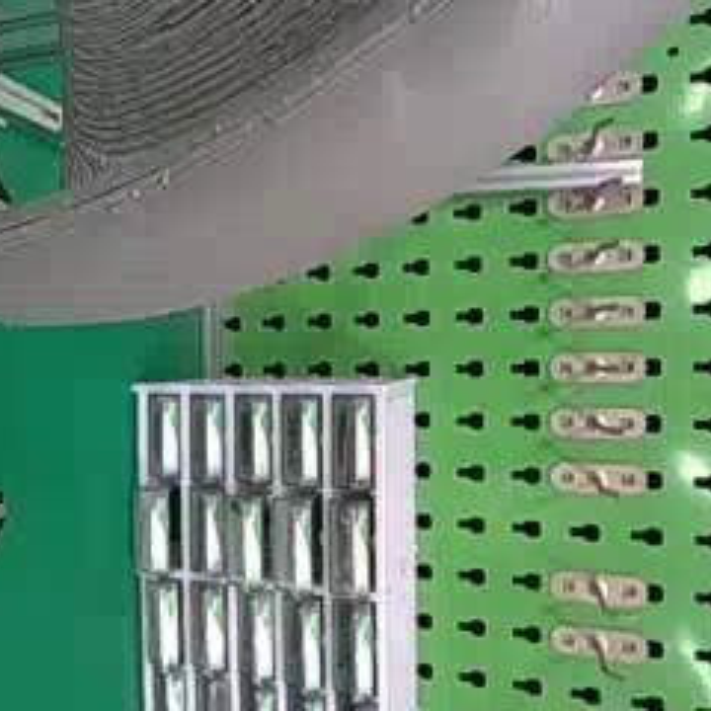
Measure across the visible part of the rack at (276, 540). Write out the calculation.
Actual span ≈ 24.7 cm
Edge pixels: (134, 545), (413, 545)
Apparent span = 413 − 134 = 279 px
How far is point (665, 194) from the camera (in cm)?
54.9
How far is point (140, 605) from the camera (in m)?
0.566
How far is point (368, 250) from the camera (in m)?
0.642
